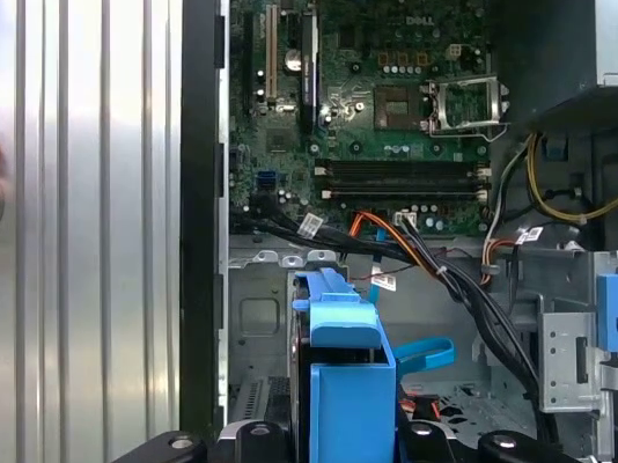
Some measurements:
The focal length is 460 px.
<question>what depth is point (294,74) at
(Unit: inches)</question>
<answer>The camera is 16.5 in from point (294,74).</answer>
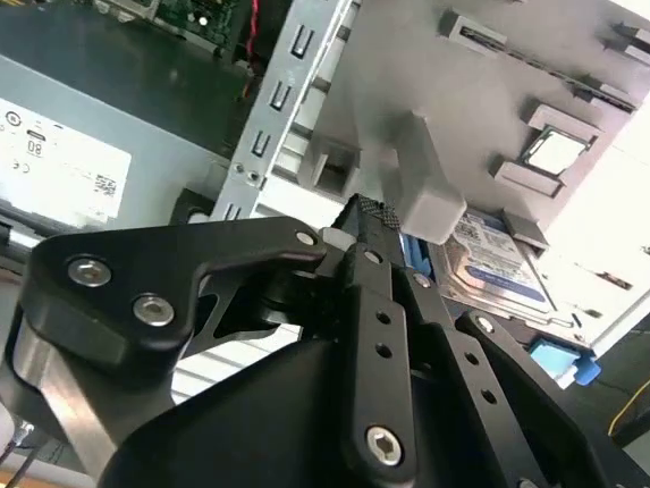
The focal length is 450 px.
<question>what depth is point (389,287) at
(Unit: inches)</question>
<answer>The camera is 4.4 in from point (389,287).</answer>
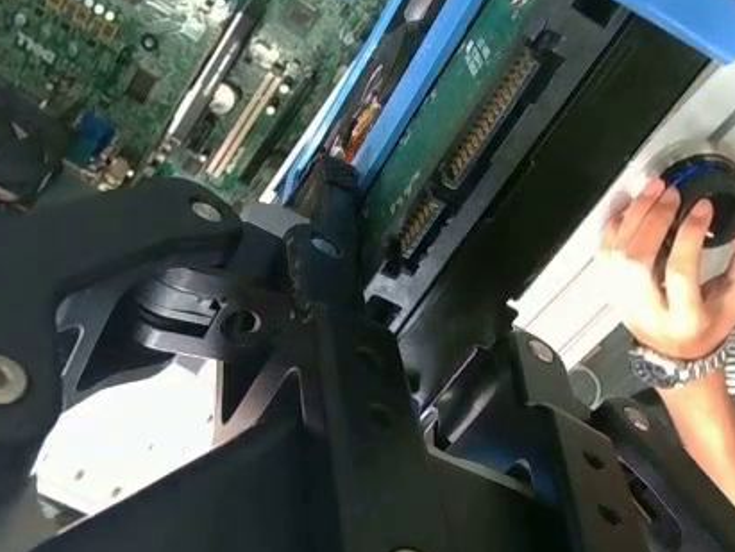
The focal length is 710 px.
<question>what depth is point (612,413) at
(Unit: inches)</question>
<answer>The camera is 4.6 in from point (612,413).</answer>
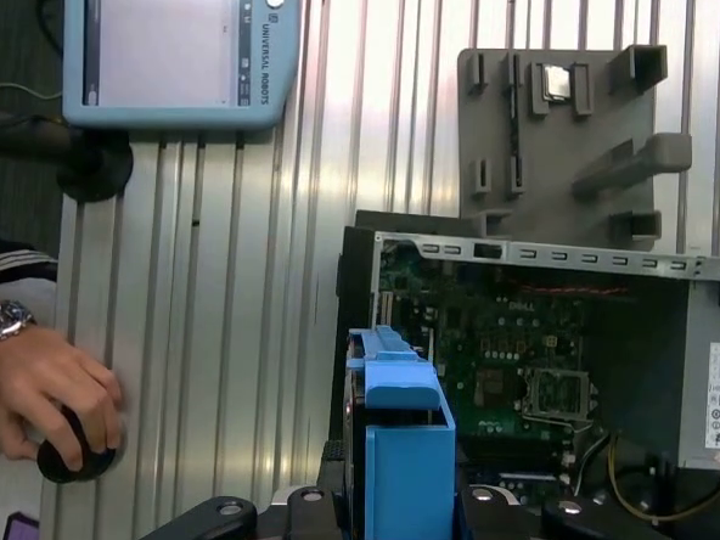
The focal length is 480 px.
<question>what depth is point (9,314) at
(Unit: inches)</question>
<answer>The camera is 18.2 in from point (9,314).</answer>
